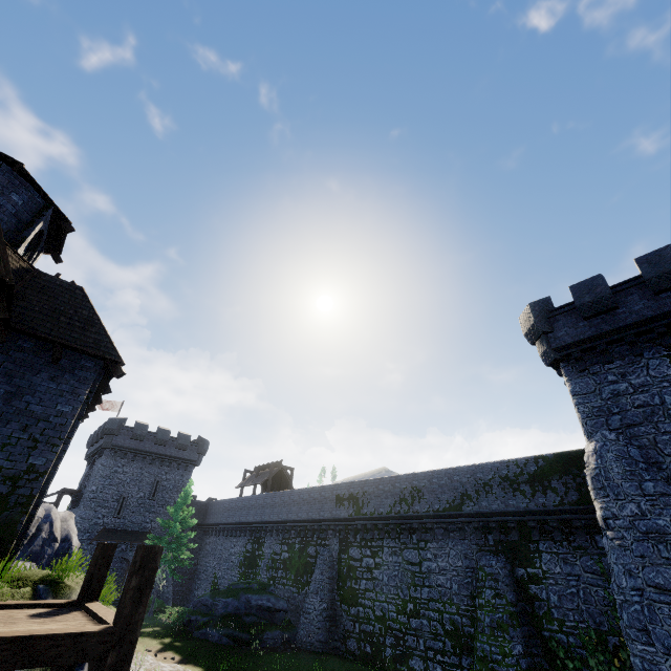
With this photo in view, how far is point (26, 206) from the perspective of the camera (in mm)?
12133

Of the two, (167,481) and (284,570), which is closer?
(284,570)

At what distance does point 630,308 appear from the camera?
1445 centimetres

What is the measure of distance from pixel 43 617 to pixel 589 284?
20756 millimetres

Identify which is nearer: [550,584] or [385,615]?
[550,584]

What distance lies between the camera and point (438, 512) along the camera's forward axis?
2030 cm

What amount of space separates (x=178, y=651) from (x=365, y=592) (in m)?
11.7

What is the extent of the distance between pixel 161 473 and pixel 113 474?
16.0ft

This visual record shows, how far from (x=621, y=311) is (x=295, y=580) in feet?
95.9

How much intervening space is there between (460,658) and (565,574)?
706 cm

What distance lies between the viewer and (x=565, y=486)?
16.2 meters

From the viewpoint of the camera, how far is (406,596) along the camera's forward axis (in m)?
20.2

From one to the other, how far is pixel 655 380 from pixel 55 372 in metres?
21.3

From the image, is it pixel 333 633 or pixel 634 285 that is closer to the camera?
pixel 634 285

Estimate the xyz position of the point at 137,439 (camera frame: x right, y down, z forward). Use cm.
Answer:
(-2253, 1189, 3825)

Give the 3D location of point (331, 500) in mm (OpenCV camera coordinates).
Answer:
(-298, 13412, 27250)

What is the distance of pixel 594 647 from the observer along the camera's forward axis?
1368cm

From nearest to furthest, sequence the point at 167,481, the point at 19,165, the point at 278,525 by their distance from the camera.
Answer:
1. the point at 19,165
2. the point at 278,525
3. the point at 167,481

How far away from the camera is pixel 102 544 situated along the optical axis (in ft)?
24.0

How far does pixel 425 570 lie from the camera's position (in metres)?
20.0

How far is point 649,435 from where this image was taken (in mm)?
12758

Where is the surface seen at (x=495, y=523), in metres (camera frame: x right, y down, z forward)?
(8.56, 10.08, 17.97)

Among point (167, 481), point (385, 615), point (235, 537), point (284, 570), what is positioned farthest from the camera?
point (167, 481)
